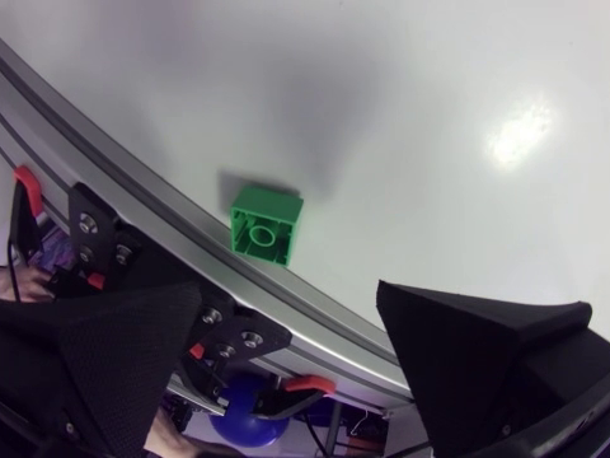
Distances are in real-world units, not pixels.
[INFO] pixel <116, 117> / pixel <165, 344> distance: 14 cm
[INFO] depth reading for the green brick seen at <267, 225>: 14 cm
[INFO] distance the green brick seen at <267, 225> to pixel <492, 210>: 12 cm
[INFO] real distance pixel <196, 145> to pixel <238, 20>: 7 cm
